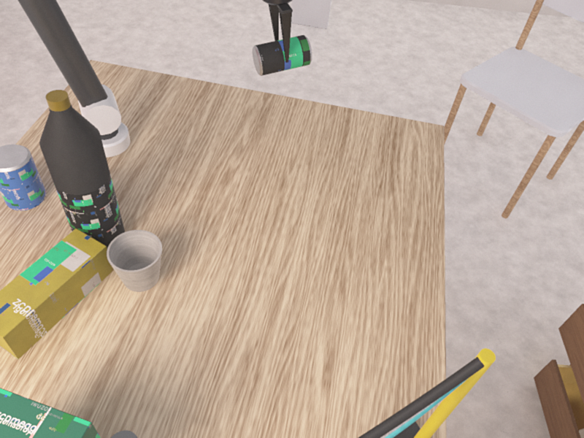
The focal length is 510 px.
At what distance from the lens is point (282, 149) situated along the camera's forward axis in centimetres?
115.6

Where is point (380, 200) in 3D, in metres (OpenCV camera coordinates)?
(0.188, -0.039, 1.072)

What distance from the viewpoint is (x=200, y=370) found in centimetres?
79.1

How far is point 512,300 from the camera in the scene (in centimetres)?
183.0

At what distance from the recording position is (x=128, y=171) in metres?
1.067

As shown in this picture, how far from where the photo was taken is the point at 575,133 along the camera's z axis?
2.101 metres

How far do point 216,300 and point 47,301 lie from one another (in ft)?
0.869

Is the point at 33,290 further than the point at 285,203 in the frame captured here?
No

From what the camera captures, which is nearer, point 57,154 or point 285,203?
point 57,154

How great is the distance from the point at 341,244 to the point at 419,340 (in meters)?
0.234

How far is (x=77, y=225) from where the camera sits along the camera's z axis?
34.06 inches

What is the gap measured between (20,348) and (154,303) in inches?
8.21

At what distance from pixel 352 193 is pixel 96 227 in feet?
1.691

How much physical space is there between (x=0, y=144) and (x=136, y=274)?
1.706m

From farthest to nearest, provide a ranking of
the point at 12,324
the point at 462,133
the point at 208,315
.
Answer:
the point at 462,133 → the point at 208,315 → the point at 12,324

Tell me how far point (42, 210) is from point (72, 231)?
163mm

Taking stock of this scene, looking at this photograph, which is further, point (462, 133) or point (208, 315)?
point (462, 133)

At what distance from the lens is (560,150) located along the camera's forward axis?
244.0 centimetres

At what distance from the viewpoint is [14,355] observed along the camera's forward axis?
77.6 centimetres

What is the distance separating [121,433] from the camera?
2.219 feet

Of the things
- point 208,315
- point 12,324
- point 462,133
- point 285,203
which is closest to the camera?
point 12,324

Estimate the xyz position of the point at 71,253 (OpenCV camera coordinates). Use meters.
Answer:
(-0.363, 0.057, 0.832)

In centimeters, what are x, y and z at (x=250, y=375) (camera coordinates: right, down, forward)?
(-6.6, 24.5, 79.2)
